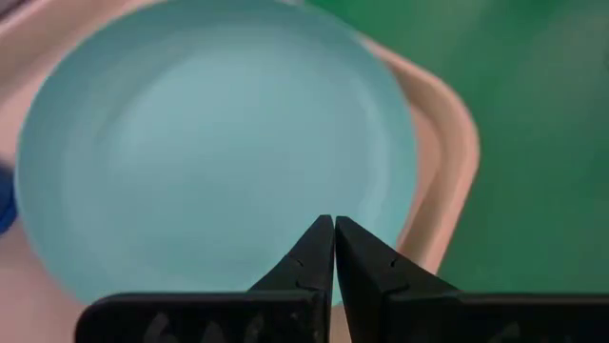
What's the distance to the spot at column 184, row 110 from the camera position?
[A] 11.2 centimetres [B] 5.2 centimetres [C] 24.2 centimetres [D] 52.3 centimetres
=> C
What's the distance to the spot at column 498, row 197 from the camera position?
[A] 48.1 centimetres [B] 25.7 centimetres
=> B
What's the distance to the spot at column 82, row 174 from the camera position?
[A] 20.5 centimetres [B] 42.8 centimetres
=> A
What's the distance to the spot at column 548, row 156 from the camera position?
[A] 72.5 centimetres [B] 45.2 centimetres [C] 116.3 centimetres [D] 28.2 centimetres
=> D
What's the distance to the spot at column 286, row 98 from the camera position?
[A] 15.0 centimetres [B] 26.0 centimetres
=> B
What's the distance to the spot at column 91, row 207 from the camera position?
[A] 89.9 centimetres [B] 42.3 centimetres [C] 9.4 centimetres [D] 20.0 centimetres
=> D
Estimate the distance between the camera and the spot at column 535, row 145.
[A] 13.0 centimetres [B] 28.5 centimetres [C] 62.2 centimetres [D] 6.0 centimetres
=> B
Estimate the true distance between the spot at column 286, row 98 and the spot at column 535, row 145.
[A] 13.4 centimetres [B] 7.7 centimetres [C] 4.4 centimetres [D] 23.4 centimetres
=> D
